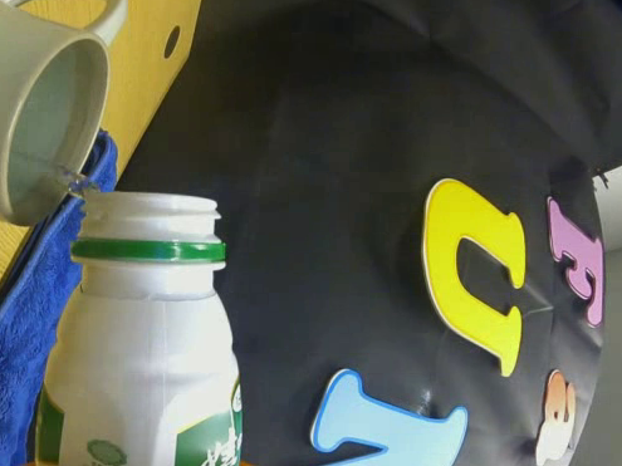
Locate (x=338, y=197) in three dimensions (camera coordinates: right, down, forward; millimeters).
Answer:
(44, -58, 598)

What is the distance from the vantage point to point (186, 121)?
1.839 ft

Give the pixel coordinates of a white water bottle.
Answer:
(141,421)

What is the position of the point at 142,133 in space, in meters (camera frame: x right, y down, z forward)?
(-0.224, -0.166, 0.518)

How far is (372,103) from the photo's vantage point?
660mm

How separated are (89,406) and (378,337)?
500 mm

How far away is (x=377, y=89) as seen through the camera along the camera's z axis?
0.658 metres

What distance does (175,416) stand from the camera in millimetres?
71

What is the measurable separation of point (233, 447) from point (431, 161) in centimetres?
70.3

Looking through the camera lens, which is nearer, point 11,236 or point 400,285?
point 11,236

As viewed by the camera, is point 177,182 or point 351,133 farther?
point 351,133

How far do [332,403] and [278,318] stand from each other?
0.143m

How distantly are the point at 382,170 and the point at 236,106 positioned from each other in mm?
260

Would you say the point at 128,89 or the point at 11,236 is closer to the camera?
the point at 11,236

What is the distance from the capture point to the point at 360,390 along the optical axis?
1.604 ft

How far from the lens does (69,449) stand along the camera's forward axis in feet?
0.210

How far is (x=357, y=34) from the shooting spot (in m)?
0.662

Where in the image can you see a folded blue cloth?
(9, 358)

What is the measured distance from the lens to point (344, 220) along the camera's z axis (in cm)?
58.4
